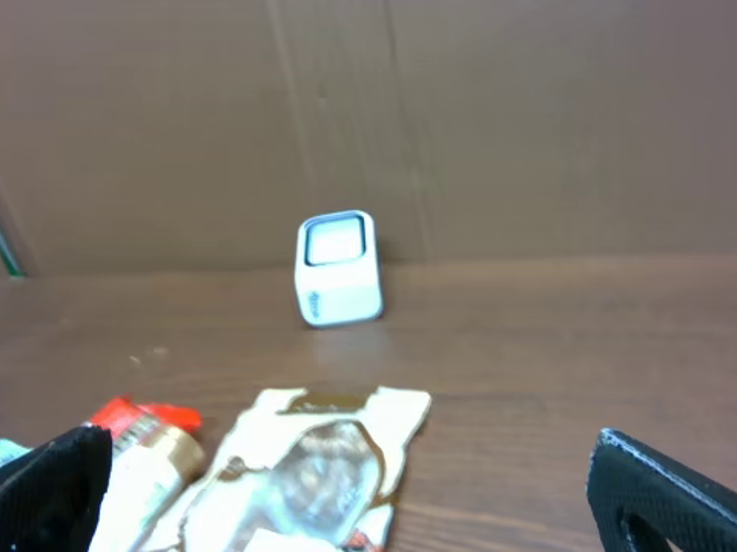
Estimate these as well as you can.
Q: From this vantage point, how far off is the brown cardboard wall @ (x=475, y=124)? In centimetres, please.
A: The camera is 58.4 cm from the brown cardboard wall @ (x=475, y=124).
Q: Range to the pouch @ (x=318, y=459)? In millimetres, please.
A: 341 mm, roughly.
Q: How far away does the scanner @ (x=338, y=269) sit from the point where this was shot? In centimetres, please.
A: The camera is 54.2 cm from the scanner @ (x=338, y=269).
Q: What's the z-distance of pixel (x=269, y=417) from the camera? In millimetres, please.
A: Roughly 393 mm.
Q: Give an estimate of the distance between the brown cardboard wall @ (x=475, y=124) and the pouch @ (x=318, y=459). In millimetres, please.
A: ~418 mm
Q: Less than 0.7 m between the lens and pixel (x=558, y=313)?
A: Yep.
